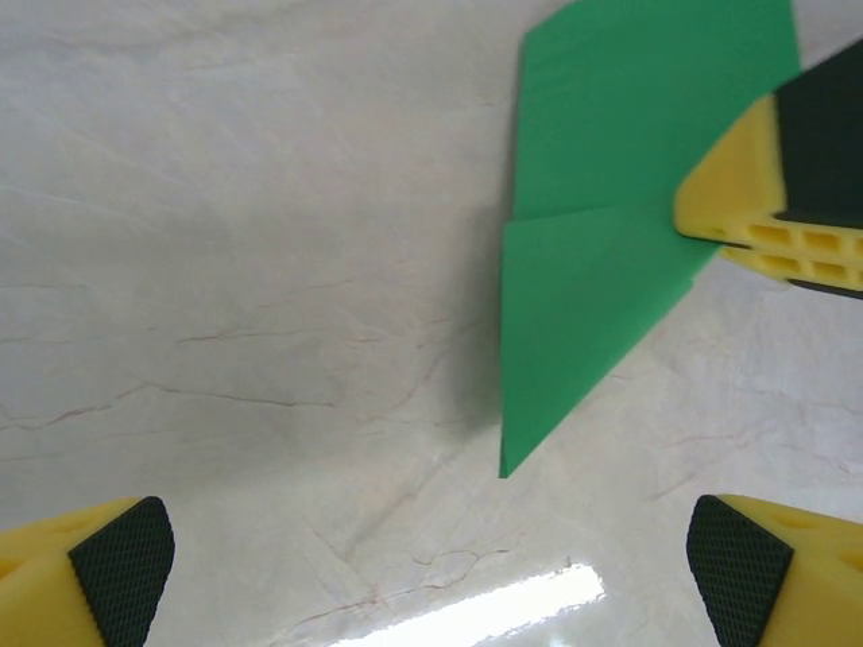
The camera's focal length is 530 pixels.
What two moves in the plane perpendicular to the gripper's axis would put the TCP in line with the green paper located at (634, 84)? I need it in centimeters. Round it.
right: 9 and up: 7
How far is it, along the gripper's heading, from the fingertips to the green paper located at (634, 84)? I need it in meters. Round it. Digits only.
0.17
